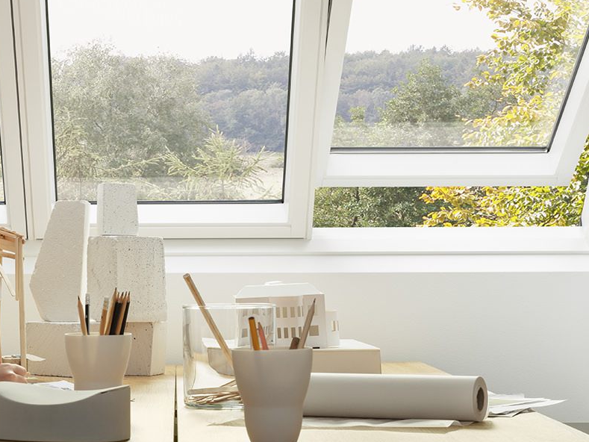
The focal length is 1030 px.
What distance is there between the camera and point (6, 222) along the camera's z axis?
118 inches

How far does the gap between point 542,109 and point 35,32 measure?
1.50 meters

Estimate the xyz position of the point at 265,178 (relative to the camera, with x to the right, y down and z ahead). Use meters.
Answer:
(-0.09, -0.13, 3.11)

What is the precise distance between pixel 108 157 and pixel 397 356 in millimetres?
1005

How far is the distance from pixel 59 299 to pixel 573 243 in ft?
5.24

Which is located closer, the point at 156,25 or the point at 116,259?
the point at 116,259

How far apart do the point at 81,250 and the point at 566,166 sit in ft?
5.15

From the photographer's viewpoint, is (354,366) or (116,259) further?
(116,259)

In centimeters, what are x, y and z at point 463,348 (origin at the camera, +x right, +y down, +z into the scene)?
(47, 36, 303)

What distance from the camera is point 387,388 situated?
153 cm

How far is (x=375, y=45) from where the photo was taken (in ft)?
9.74

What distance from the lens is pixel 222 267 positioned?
9.62ft

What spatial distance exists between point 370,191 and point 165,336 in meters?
0.93

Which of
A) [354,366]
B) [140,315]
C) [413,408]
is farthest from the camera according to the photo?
[140,315]

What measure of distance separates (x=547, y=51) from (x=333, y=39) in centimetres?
63

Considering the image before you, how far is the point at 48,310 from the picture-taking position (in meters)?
2.31

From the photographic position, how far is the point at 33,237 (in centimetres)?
301

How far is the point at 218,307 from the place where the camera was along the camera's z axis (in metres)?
1.95

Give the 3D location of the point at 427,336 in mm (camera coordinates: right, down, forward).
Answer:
(368, 323, 3006)

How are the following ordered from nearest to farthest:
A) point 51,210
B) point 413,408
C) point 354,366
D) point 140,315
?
point 413,408
point 354,366
point 140,315
point 51,210

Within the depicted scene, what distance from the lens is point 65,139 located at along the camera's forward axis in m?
2.95

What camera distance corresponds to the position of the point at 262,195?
3.14 meters

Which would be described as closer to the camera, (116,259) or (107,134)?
(116,259)
